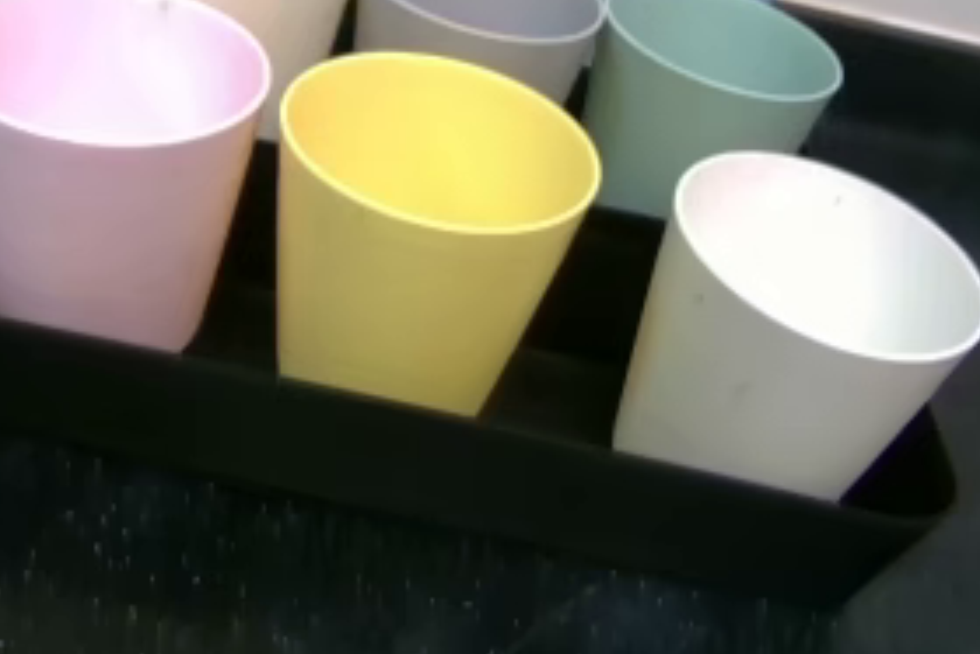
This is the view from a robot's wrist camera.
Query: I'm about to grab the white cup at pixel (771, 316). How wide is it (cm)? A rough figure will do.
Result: Maybe 7 cm.
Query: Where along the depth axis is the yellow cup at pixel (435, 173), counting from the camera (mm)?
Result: Somewhere near 304 mm.
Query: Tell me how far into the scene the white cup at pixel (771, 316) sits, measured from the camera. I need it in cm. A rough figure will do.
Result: Roughly 24 cm.
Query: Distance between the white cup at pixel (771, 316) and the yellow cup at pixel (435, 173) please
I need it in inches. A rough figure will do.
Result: About 4 in, straight-line.
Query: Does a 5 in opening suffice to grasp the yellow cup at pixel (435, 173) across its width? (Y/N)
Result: Y
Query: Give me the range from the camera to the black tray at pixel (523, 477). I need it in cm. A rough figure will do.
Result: 27 cm.
